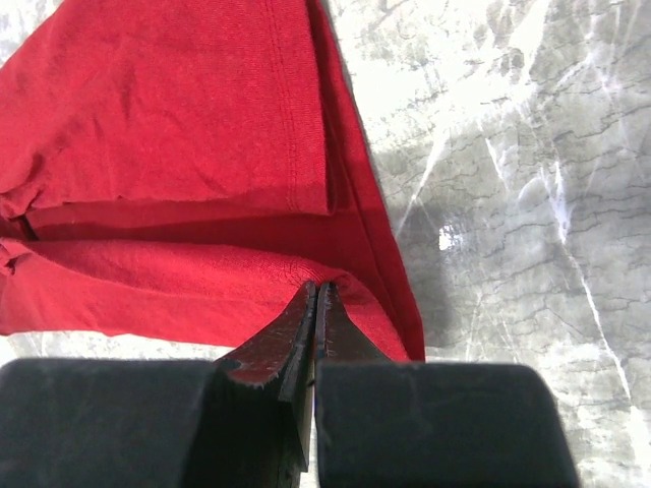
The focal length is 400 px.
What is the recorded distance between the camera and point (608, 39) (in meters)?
0.123

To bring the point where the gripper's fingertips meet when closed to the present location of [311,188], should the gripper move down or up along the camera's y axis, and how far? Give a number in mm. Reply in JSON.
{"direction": "up", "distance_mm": 44}

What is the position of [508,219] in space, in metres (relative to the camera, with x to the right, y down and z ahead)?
(0.070, -0.009, 0.161)

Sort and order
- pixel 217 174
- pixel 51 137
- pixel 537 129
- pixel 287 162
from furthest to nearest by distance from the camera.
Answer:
pixel 51 137 > pixel 217 174 > pixel 287 162 > pixel 537 129

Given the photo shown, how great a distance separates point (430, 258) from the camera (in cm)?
18.6

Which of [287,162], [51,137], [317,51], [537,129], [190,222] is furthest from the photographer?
[51,137]

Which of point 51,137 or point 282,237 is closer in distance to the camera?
point 282,237

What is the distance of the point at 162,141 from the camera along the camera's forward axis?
0.236m

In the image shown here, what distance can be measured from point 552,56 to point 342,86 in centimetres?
8.0

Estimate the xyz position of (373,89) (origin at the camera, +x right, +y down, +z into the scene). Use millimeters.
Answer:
(17, -64, 167)

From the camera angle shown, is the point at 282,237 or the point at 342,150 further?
the point at 282,237

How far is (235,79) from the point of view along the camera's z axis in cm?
19.1

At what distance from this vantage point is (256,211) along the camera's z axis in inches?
8.93

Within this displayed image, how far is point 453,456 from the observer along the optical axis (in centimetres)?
2.9

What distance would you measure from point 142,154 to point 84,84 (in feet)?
0.185

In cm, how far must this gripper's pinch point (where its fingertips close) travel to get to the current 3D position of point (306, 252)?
7.2

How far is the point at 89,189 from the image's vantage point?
0.967ft

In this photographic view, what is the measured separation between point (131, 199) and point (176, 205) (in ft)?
0.115

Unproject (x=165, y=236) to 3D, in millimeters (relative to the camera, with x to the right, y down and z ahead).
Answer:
(-119, -4, 281)

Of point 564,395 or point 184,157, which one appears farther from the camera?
point 184,157

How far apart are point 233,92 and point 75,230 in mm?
245

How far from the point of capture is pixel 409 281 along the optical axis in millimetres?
197

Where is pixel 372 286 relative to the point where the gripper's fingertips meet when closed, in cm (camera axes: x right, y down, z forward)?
(2.5, 0.4, 5.5)

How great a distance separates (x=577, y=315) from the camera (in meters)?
0.162

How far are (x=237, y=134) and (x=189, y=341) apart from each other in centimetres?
19.1

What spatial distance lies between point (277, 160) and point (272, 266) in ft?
0.181

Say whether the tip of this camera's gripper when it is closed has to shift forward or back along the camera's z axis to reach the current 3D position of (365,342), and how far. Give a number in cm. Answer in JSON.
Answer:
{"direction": "back", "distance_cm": 6.0}
